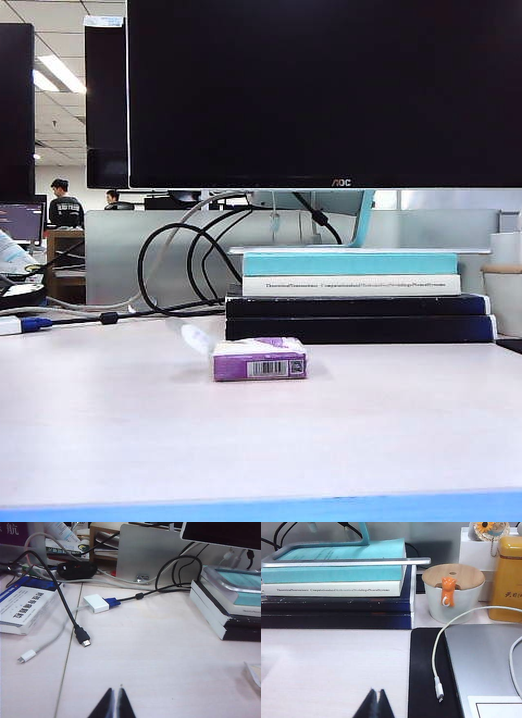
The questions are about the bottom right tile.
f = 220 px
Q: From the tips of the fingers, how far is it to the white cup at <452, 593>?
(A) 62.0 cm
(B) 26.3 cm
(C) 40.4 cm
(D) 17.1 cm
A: (B) 26.3 cm
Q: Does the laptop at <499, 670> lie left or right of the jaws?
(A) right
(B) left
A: (A) right
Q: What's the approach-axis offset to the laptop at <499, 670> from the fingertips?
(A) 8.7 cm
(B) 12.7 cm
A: (B) 12.7 cm
